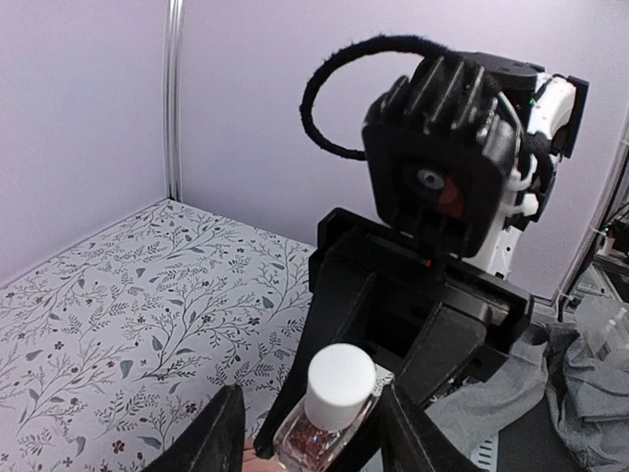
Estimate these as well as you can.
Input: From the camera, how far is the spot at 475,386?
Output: 371mm
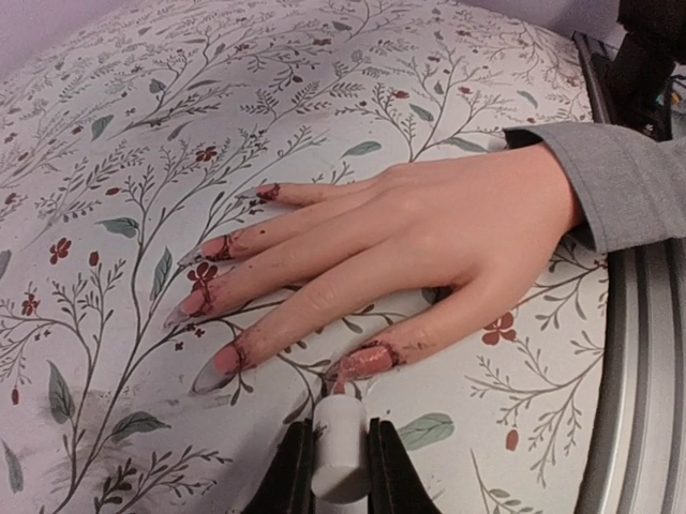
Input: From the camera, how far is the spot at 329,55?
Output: 286mm
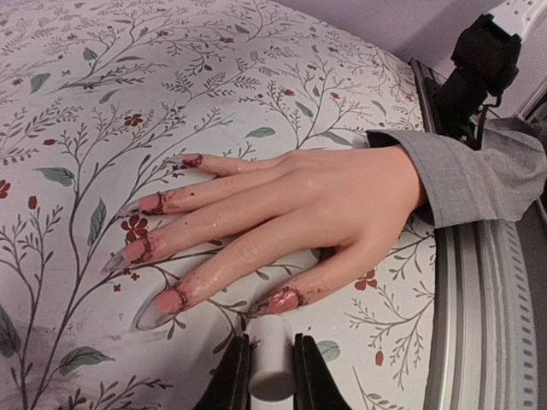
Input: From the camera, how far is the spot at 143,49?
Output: 246mm
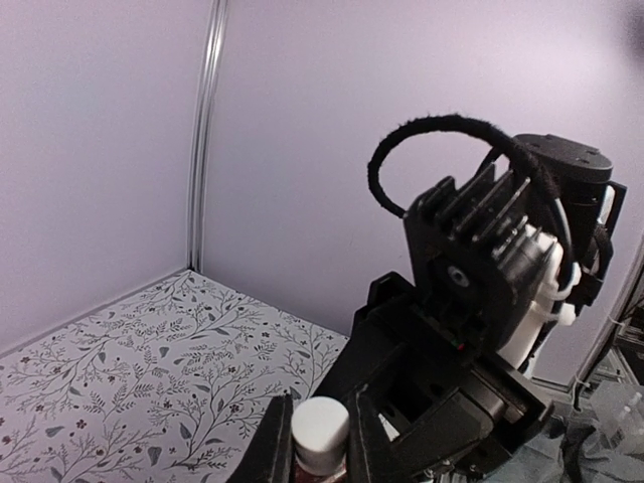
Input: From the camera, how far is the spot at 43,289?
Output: 509mm
